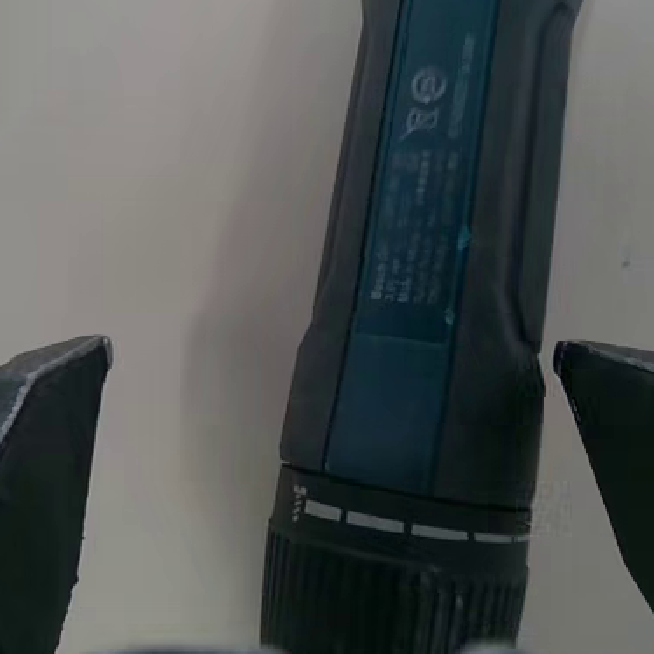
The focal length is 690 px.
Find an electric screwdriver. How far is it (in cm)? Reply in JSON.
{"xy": [410, 441], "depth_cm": 9.0}
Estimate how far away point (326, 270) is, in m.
0.100
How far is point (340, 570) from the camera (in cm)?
9.0
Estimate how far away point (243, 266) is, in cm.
12.3
